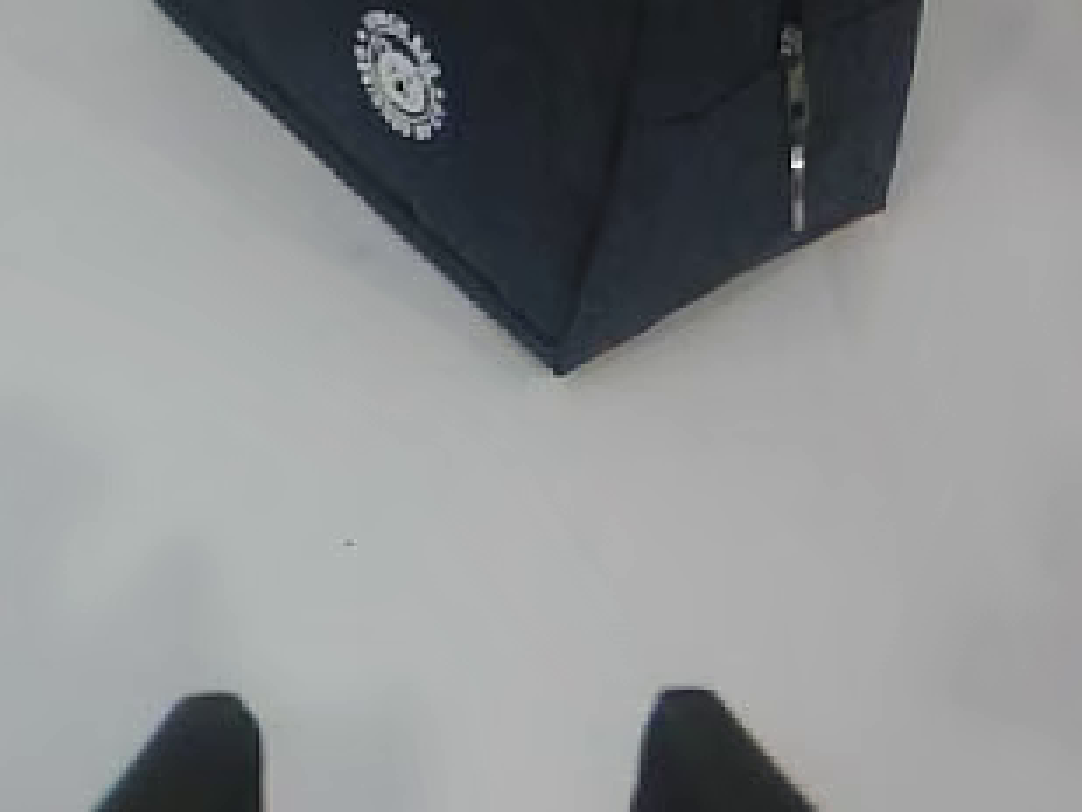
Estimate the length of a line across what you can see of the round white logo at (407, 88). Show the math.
True span: about 3.3 cm
Edge pixels: (365, 18), (436, 135)
Span in pixels = sqrt((436 - 365)^2 + (135 - 18)^2) = 137 px
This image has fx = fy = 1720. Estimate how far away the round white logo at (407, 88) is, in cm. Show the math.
Distance = focal length * true span / span in pixels = 1720 * 3.3 / 137 = 41.4 cm
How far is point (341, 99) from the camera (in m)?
0.46
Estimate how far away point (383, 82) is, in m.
0.43
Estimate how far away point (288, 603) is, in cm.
40.0
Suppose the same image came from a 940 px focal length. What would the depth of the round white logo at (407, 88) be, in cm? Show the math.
Distance = focal length * true span / span in pixels = 940 * 3.3 / 137 = 22.6 cm
